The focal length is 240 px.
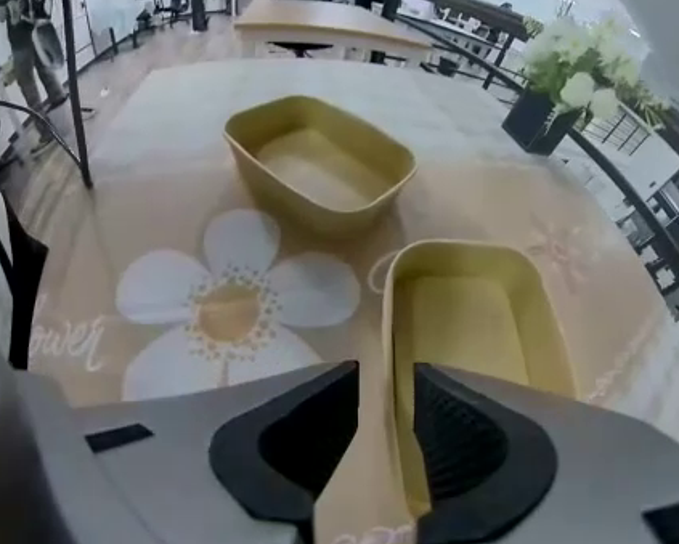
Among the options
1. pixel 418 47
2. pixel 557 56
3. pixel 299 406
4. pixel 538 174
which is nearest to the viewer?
pixel 299 406

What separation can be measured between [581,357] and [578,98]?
29.1 cm

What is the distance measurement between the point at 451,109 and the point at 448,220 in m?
0.302

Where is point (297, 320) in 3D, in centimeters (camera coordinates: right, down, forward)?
(-2.8, 3.2, 16.4)

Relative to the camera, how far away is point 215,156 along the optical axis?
0.230 metres

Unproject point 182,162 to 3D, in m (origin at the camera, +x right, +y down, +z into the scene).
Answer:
(-0.167, -0.107, 0.222)

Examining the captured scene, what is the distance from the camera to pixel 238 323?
159mm

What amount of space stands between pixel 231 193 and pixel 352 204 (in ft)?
0.361

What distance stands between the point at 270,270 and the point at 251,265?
0.015 m

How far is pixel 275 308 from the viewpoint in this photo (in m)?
0.166

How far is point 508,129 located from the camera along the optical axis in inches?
13.49

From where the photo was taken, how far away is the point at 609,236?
0.810 ft

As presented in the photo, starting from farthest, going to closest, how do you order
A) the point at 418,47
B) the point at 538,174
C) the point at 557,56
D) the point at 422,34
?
1. the point at 422,34
2. the point at 418,47
3. the point at 538,174
4. the point at 557,56

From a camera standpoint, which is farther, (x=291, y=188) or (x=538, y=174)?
(x=538, y=174)

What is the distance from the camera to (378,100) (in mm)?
329

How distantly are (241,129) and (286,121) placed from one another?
0.181 feet

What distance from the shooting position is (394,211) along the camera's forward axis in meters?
0.218

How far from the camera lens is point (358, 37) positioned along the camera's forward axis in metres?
0.676

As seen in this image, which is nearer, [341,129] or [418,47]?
[341,129]

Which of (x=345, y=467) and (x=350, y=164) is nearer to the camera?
(x=345, y=467)

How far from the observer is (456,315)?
156mm

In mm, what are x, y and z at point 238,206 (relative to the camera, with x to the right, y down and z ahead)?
(-89, -55, 202)

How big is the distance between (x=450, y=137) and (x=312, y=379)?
14.35 inches
